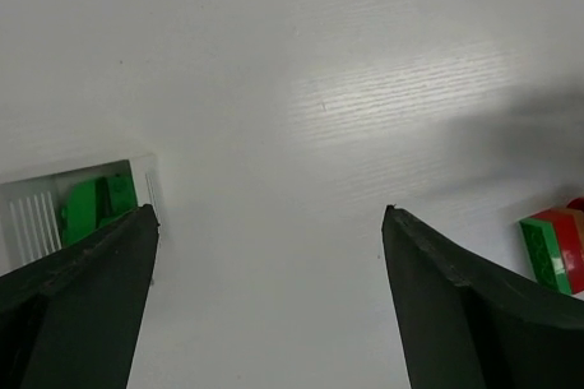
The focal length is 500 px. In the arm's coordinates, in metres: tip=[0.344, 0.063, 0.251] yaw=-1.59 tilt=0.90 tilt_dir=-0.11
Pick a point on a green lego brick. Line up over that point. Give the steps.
Green lego brick: pixel (538, 232)
Spot straight below the gripper: (247, 189)
Offset right in the picture ≈ 0.238 m
Offset up in the picture ≈ -0.038 m
Picture right, in the arm's axes = (cos(yaw), sin(yaw)) = (cos(-1.59), sin(-1.59)) = (-0.019, -1.000)
Picture up, in the arm's axes = (-sin(yaw), cos(yaw)) = (1.000, -0.019)
Move = offset right × picture right + offset up × picture up = 0.238 × (-0.019, -1.000) + (-0.038) × (1.000, -0.019) = (-0.043, -0.237) m
New position = tip + move = (0.344, 0.063) + (-0.043, -0.237) = (0.301, -0.174) m
Distance to move = √((-0.043)² + (-0.237)²) = 0.241 m
Lined up to begin with (within 0.02 m)? 0.241 ≥ 0.02, so no
